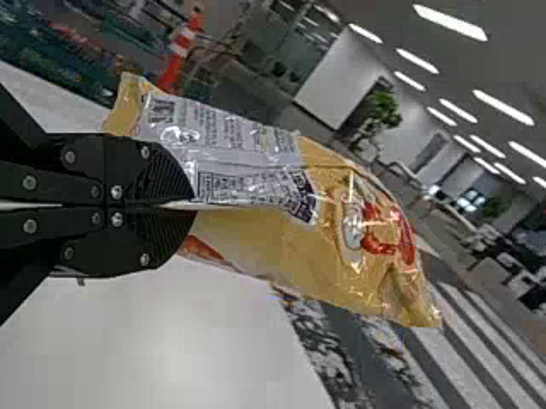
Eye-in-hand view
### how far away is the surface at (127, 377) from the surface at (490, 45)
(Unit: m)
The actual distance between the surface at (490, 45) and the surface at (127, 377) is close to 5.529 m.

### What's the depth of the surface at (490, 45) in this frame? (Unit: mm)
Relative to the camera, the surface at (490, 45) sits at a depth of 4487 mm.

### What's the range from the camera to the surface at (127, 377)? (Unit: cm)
From where the picture was taken, the surface at (127, 377) is about 34.6 cm away.

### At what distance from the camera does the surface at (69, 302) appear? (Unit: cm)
The range from the camera to the surface at (69, 302) is 37.6 cm.

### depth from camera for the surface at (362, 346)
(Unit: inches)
The camera sees the surface at (362, 346) at a depth of 86.4 in.

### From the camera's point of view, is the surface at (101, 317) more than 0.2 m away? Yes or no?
yes

